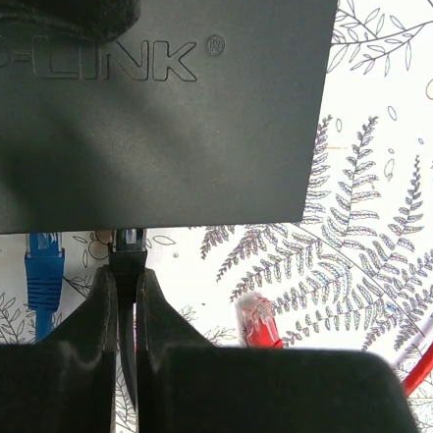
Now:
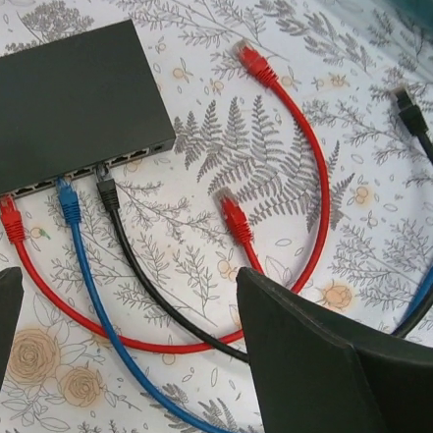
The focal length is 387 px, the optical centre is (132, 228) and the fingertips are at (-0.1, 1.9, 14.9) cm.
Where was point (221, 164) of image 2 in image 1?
[265, 250]
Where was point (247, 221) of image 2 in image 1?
[279, 342]
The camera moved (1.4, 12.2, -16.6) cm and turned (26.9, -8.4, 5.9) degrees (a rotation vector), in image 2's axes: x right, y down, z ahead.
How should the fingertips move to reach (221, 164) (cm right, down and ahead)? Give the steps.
In image 1: (265, 250)
Lens distortion: small
Corrected for the turn = (265, 250) rotated by (-26.9, 8.4, -5.9) degrees = (372, 440)
Parallax in y = 440 - 164 = 276 px
Pixels from centre = 440 - 228 = 212 px
Depth = (focal length * move down - pixels from centre * move ahead) / parallax = (387 * 12.2 - 212 * (-16.6)) / 276 = (4721.4 - (-3519.2)) / 276 = 8240.6 / 276 = 29.9 cm
Right of the camera = (x - centre x) * depth / focal length = (221 - 132) * 29.9 / 387 = 6.9 cm
Down from the camera = (y - centre y) * depth / focal length = (164 - 228) * 29.9 / 387 = -4.9 cm
From the fingertips = (right, down, depth) - fingertips = (6.9, -4.9, 29.9) - (-0.1, 1.9, 14.9) = (7.0, -6.8, 15.0) cm
Between the fingers? no
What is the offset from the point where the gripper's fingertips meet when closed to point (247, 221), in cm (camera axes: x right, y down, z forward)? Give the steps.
In image 1: (279, 342)
Lens distortion: small
Corrected for the turn = (279, 342) rotated by (-26.9, 8.4, -5.9) degrees = (439, 588)
Parallax in y = 588 - 221 = 367 px
Pixels from centre = 588 - 228 = 360 px
Depth = (focal length * move down - pixels from centre * move ahead) / parallax = (387 * 12.2 - 360 * (-16.6)) / 367 = (4721.4 - (-5976)) / 367 = 10697.4 / 367 = 29.1 cm
Right of the camera = (x - centre x) * depth / focal length = (247 - 132) * 29.1 / 387 = 8.6 cm
Down from the camera = (y - centre y) * depth / focal length = (221 - 228) * 29.1 / 387 = -0.5 cm
From the fingertips = (right, down, depth) - fingertips = (8.6, -0.5, 29.1) - (-0.1, 1.9, 14.9) = (8.7, -2.4, 14.2) cm
Between the fingers? no
